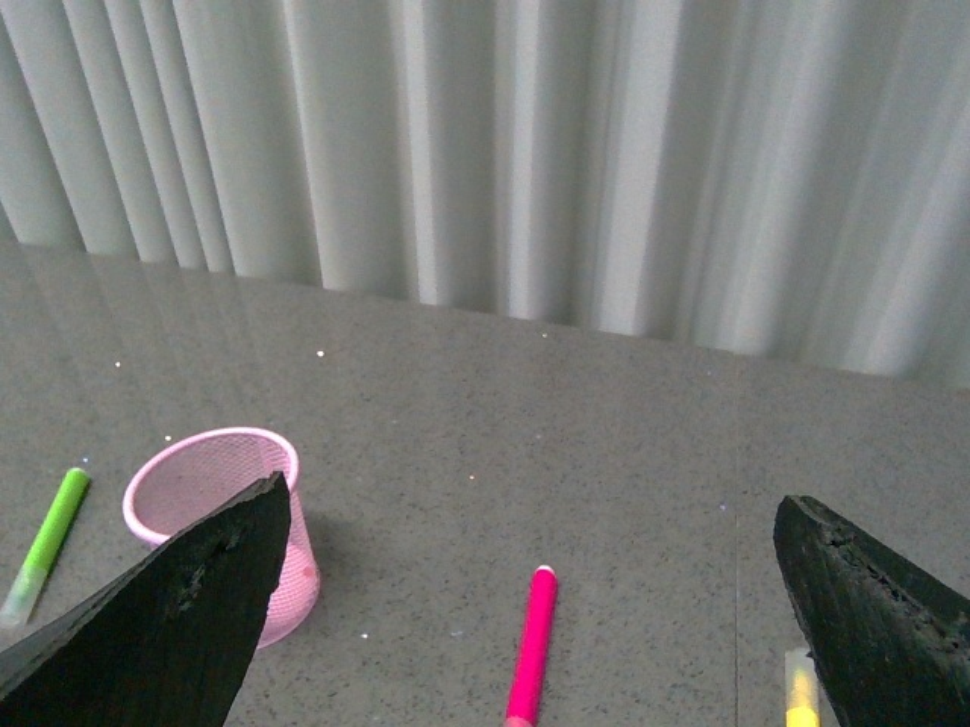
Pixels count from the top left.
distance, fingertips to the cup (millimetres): 317
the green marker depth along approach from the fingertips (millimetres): 207
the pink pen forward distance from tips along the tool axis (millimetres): 126
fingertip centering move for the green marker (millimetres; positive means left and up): (+304, -235)
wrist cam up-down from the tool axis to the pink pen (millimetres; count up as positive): -236
